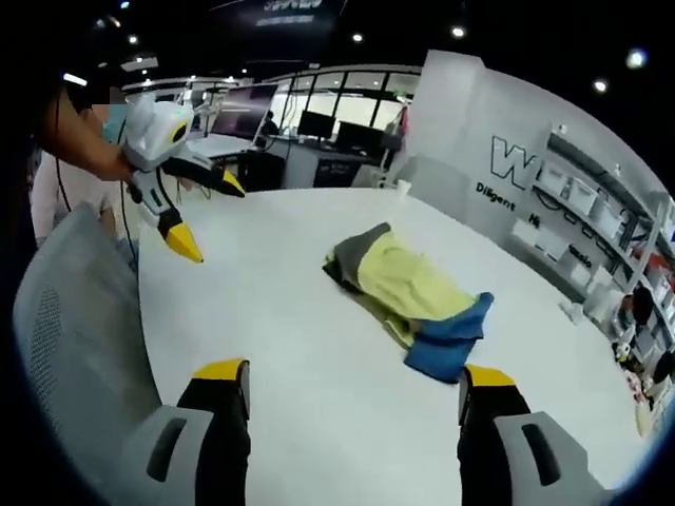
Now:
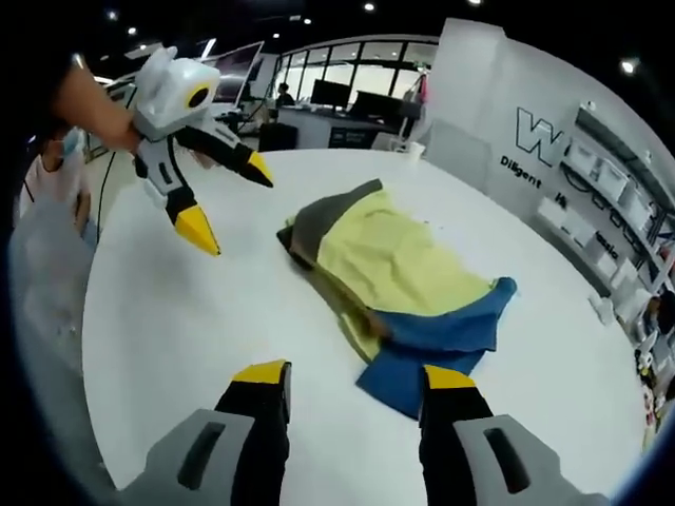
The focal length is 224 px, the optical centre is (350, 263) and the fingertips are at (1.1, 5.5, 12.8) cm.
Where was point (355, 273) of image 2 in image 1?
[388, 294]
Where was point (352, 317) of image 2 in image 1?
[395, 323]
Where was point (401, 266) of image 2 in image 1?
[417, 288]
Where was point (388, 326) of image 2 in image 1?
[420, 325]
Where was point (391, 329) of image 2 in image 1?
[422, 327]
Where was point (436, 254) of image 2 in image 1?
[438, 279]
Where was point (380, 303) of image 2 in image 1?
[409, 313]
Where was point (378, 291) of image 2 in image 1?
[405, 305]
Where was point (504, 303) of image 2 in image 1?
[486, 309]
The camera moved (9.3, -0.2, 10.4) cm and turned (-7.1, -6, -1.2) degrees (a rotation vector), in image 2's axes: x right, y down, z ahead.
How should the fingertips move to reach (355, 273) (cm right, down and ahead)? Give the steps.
Same point in image 1: (388, 294)
Lens distortion: small
Without the rotation = (388, 294) rotated by (7.1, 6, 1.2) degrees = (412, 267)
Parallax in x = 412 - 355 = 57 px
Pixels from centre = 412 - 350 = 62 px
Depth = (focal length * move right - pixels from centre * move ahead) / parallax = (224 * 9.3 - 62 * 10.4) / 57 = (2083.2 - 644.8) / 57 = 1438.4 / 57 = 25.2 cm
Right of the camera = (x - centre x) * depth / focal length = (355 - 350) * 25.2 / 224 = 0.6 cm
Down from the camera = (y - centre y) * depth / focal length = (273 - 263) * 25.2 / 224 = 1.1 cm
From the fingertips = (right, down, depth) - fingertips = (0.6, 1.1, 25.2) - (1.1, 5.5, 12.8) = (-0.5, -4.4, 12.4) cm
Between the fingers? no
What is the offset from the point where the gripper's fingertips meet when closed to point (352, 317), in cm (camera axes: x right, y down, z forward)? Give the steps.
Same point in image 1: (395, 323)
Lens distortion: small
Without the rotation = (395, 323) rotated by (7.1, 6, 1.2) degrees = (418, 296)
Parallax in x = 418 - 352 = 66 px
Pixels from centre = 418 - 350 = 68 px
Depth = (focal length * move right - pixels from centre * move ahead) / parallax = (224 * 9.3 - 68 * 10.4) / 66 = (2083.2 - 707.2) / 66 = 1376 / 66 = 20.8 cm
Right of the camera ~ 0.2 cm
Down from the camera ~ 5.2 cm
From the fingertips = (right, down, depth) - fingertips = (0.2, 5.2, 20.8) - (1.1, 5.5, 12.8) = (-0.9, -0.3, 8.0) cm
Between the fingers? no
